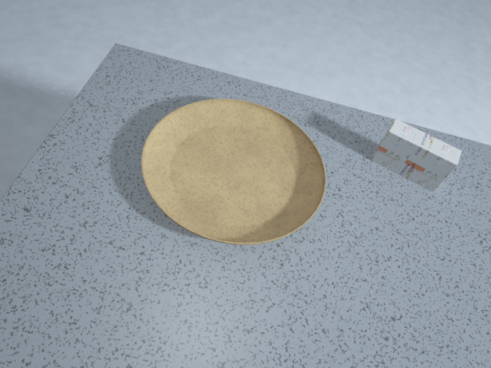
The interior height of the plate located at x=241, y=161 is 2.3cm.
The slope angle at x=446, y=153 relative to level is 0 degrees.
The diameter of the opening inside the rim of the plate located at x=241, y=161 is 26.7cm.
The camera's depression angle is 52 degrees.
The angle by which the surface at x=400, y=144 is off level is 90 degrees.
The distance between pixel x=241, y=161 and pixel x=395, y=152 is 24.6cm.
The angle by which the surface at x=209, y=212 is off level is 0 degrees.
